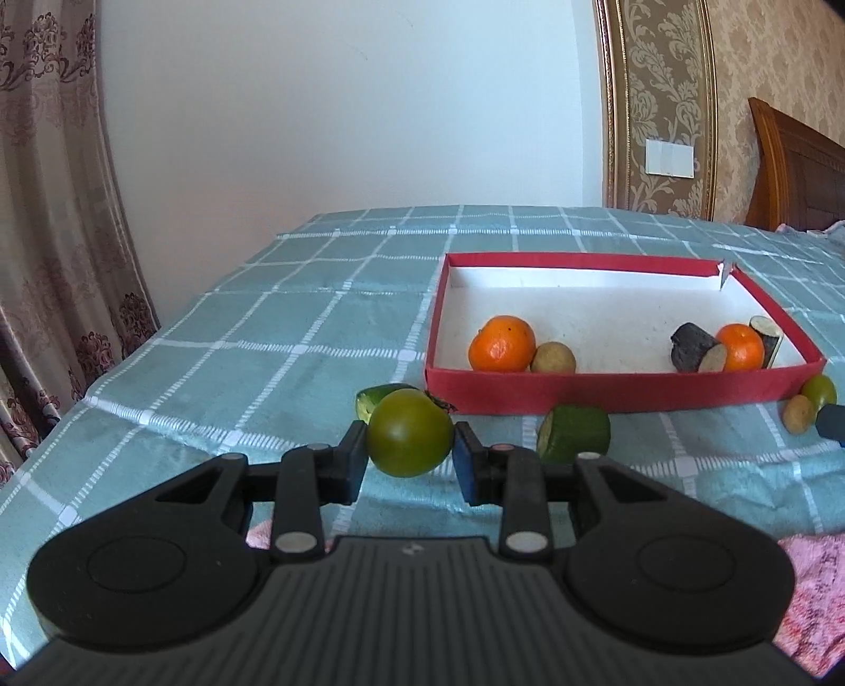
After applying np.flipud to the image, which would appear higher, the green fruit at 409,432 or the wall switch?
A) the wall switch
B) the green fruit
B
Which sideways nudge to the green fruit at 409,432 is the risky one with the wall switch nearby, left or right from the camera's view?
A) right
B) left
A
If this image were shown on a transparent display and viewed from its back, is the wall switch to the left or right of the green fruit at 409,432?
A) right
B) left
B
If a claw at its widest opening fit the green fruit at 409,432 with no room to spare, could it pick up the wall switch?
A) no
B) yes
A
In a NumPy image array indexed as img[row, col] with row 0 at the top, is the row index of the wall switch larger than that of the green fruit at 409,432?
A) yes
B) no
B
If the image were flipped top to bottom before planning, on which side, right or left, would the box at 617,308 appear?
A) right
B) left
A
